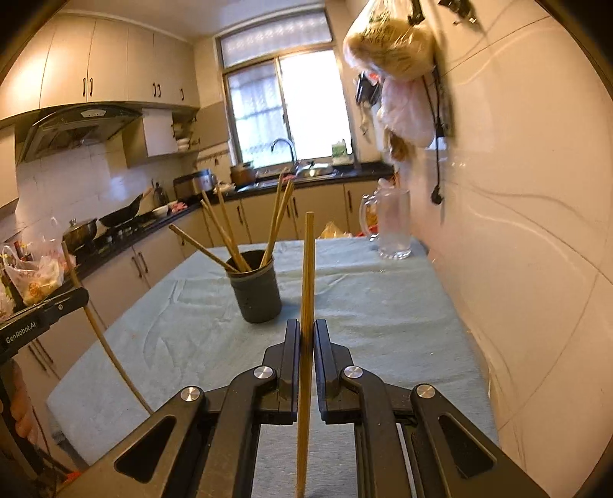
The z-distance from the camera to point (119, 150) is 130.3cm.
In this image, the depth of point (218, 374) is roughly 28.6cm.
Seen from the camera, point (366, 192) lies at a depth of 143.3cm.
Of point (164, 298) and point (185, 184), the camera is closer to point (164, 298).
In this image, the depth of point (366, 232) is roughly 55.2cm.
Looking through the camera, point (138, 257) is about 108.6cm away.
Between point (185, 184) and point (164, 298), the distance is 143.6cm.
